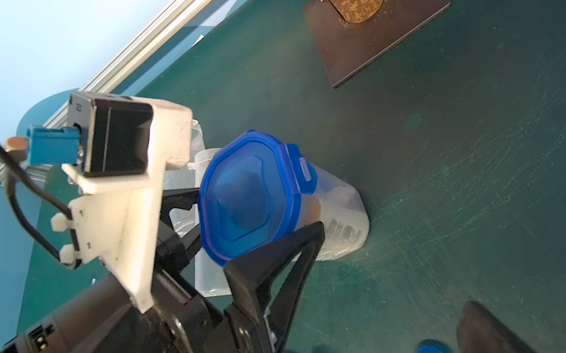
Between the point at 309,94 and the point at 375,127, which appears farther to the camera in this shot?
the point at 309,94

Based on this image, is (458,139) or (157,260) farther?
(458,139)

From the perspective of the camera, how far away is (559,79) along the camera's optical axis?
0.809 feet

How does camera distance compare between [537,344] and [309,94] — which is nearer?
[537,344]

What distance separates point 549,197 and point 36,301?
0.895m

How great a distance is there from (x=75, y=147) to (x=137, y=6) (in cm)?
50.4

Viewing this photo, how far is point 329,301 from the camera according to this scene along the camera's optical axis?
327 mm

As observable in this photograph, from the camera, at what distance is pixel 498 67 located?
275mm

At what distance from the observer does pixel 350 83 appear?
0.365m

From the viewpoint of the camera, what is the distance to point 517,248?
245 mm

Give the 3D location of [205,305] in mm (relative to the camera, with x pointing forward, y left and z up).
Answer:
(162, 36, -56)

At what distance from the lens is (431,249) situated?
0.281 meters

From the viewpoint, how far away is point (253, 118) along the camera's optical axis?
0.448 metres

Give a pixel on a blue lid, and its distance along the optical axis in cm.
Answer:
(249, 192), 22.6 cm

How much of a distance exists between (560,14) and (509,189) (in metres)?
0.145

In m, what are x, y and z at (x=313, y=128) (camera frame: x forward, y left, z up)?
(0.383, -0.037, 0.056)

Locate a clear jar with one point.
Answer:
[334,217]

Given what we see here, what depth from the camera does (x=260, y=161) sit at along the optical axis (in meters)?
0.226

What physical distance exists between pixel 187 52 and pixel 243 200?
0.462m
